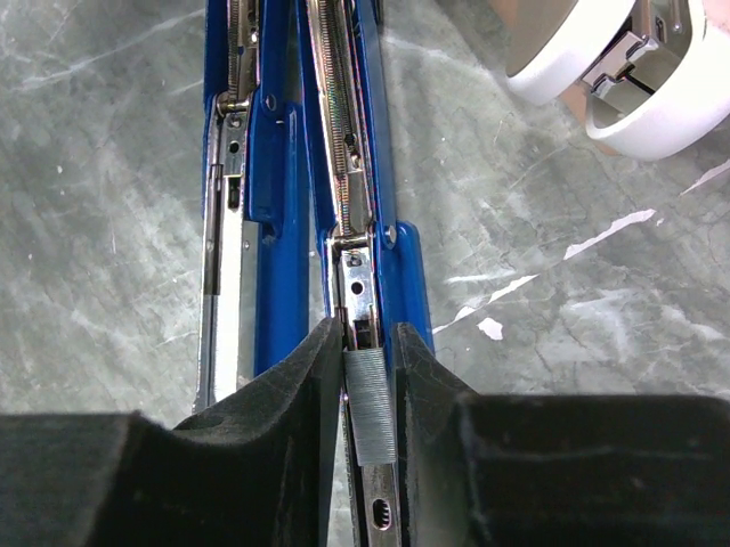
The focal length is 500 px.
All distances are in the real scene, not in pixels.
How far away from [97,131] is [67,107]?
2.2cm

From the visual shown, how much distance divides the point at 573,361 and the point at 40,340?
0.236m

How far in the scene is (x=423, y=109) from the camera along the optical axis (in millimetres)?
177

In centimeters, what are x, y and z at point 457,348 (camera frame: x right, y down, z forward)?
(3.3, 2.6, 17.3)

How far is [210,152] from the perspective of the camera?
0.177m

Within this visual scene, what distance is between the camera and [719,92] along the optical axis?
85 mm

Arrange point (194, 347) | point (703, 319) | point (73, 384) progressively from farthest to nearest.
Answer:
1. point (73, 384)
2. point (194, 347)
3. point (703, 319)

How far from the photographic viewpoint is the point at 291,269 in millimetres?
182

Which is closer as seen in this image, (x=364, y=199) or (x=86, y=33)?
(x=364, y=199)

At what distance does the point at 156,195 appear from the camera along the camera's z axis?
217mm

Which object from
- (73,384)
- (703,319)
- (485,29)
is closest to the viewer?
(703,319)

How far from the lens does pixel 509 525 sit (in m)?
0.029

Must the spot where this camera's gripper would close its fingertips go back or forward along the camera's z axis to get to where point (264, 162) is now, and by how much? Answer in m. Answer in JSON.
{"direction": "forward", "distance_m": 0.024}

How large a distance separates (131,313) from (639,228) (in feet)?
0.670

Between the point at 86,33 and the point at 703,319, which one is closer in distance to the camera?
the point at 703,319

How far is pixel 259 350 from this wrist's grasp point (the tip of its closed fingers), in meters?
0.045

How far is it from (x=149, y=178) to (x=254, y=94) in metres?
0.076

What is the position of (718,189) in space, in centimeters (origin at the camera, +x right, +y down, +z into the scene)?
(10.8, -2.6, 14.6)

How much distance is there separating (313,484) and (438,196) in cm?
11.2

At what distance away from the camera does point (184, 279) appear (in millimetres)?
212

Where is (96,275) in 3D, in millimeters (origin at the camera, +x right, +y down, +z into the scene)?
(-121, 1, 228)

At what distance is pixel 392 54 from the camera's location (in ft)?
0.592

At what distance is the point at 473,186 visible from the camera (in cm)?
17.1

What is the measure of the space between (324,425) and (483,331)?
0.080m

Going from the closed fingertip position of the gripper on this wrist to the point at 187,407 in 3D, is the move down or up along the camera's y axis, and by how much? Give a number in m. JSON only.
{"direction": "down", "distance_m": 0.039}

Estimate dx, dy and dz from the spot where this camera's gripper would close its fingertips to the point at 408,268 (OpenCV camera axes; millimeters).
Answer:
(14, -20, 20)

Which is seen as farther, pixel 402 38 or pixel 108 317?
pixel 108 317
